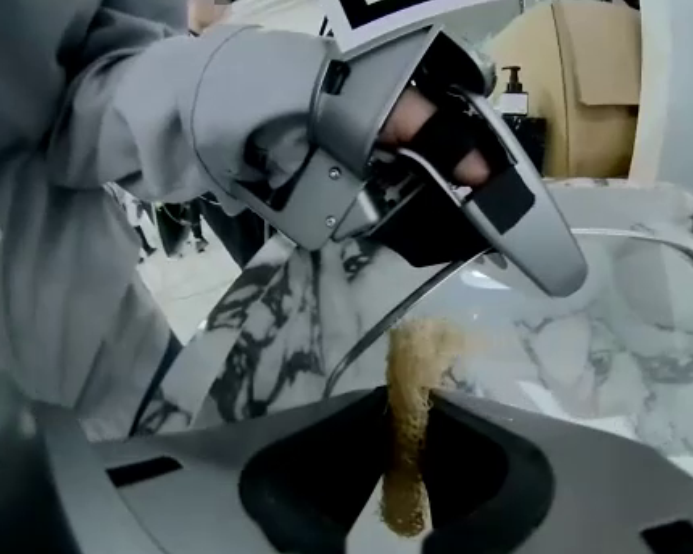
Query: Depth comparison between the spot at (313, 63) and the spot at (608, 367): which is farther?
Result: The spot at (608, 367), I'd say.
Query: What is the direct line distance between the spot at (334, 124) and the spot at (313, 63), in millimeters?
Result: Around 28mm, point to point.
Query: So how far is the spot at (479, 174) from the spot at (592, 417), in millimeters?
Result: About 237mm, straight-line.
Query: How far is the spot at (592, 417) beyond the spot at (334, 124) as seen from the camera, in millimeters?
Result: 39mm, approximately.
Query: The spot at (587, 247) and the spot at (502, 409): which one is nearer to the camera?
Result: Looks like the spot at (502, 409).
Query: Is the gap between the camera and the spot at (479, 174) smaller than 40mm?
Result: No.
